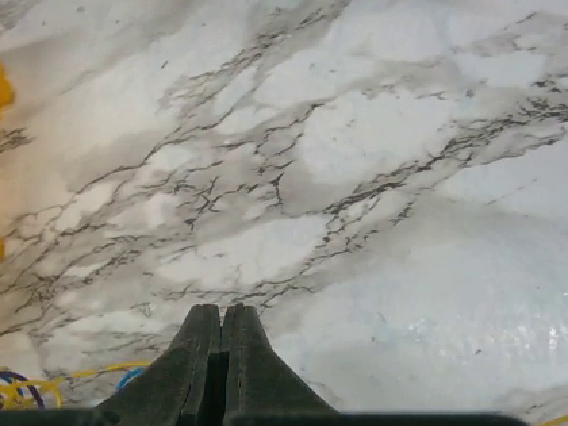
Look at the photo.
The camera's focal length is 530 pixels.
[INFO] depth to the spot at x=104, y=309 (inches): 9.0
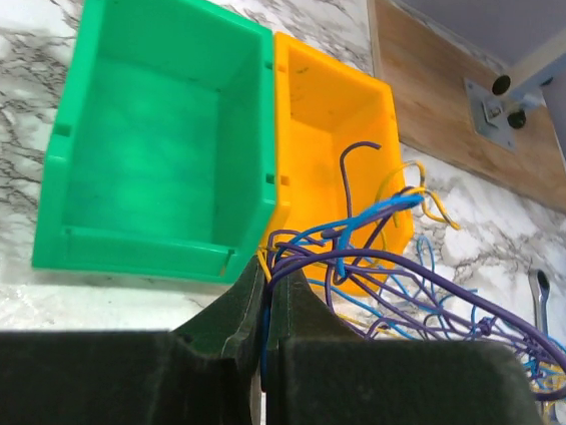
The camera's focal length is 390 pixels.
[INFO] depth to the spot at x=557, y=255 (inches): 22.7
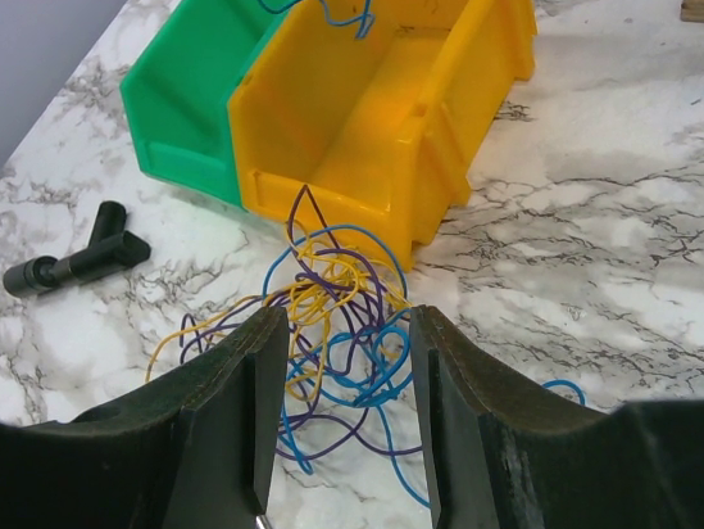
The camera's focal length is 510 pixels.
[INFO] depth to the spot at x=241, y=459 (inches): 3.8
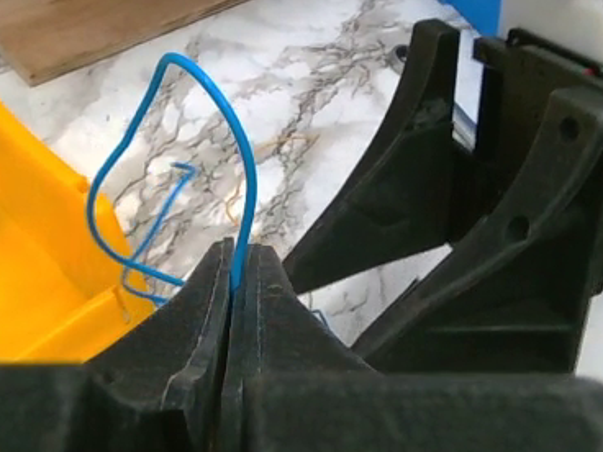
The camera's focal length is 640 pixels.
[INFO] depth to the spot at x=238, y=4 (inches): 21.3
